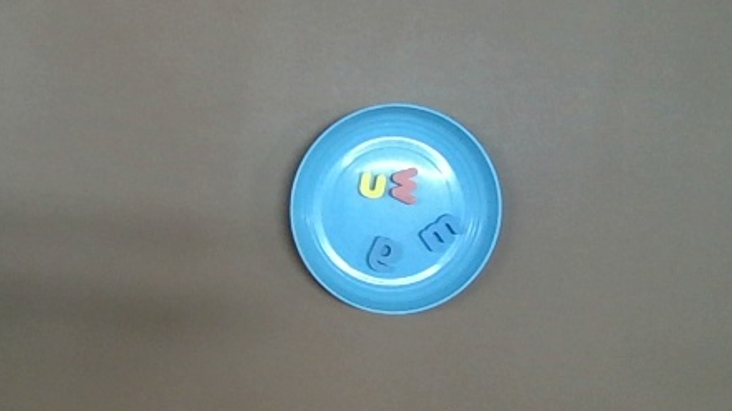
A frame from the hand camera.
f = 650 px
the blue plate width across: 196 millimeters
